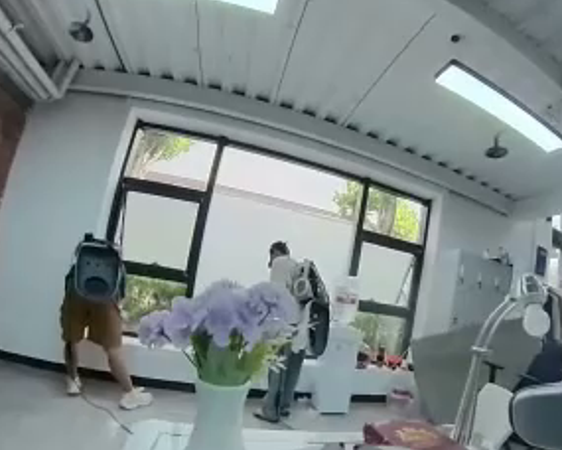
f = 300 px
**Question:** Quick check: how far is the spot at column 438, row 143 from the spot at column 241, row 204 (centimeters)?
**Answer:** about 216.7 cm

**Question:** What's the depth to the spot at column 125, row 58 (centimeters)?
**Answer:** about 268.3 cm

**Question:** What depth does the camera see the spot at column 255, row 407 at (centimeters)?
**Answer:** about 235.9 cm

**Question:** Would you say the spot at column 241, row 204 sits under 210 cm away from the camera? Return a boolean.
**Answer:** false

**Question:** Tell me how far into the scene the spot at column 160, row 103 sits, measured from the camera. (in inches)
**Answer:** about 118.7 in

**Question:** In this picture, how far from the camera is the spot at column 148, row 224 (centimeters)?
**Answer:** about 302.2 cm

